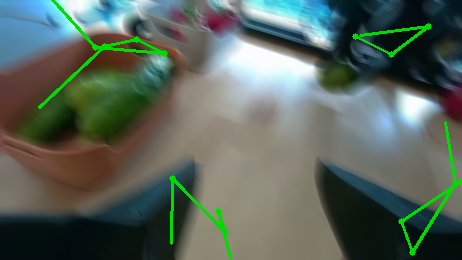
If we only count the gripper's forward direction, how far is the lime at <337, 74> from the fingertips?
roughly 25.7 cm
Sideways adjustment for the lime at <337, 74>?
right: 14.3 cm
